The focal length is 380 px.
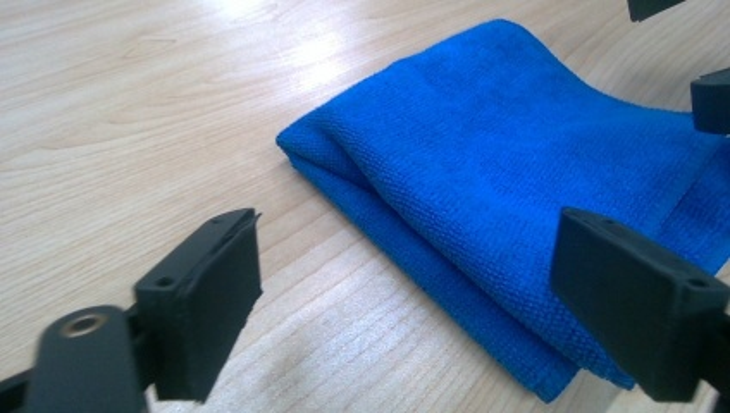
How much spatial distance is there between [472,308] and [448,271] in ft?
0.05

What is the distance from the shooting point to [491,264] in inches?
4.65

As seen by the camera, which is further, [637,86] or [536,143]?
[637,86]

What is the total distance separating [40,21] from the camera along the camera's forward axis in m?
0.24

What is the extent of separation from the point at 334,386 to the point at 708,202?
15.4cm

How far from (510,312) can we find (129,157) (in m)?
0.18

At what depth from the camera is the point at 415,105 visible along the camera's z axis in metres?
0.17

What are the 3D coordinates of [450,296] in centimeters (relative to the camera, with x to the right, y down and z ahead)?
(3.0, 3.2, 13.2)

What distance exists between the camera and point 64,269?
0.468ft

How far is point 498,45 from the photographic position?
0.651 ft

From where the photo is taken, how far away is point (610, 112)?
0.18 metres

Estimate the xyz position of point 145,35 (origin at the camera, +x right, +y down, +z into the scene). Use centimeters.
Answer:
(-13.9, -10.8, 23.4)

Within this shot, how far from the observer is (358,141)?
143mm

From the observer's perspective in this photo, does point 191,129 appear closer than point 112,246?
No

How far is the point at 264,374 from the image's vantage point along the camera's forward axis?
0.12 metres

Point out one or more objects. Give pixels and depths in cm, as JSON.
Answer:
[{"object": "folded cloth", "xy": [519, 164], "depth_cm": 15.8}]

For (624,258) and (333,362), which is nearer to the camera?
(624,258)
